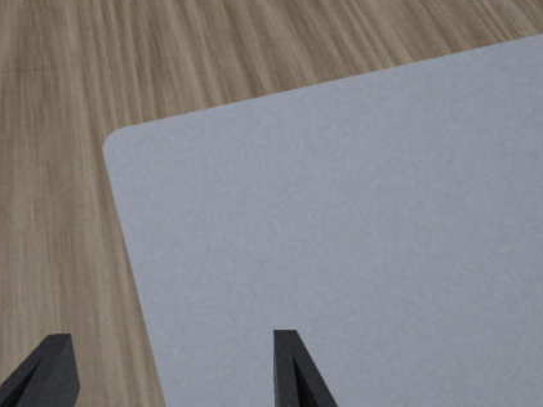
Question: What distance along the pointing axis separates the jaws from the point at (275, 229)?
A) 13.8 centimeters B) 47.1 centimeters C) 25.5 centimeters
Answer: A

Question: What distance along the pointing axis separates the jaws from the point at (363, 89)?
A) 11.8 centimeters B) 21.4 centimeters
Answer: B

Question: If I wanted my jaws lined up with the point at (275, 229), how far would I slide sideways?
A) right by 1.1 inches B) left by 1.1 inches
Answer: A

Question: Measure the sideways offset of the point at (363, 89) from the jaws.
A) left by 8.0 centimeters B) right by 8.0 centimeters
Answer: B

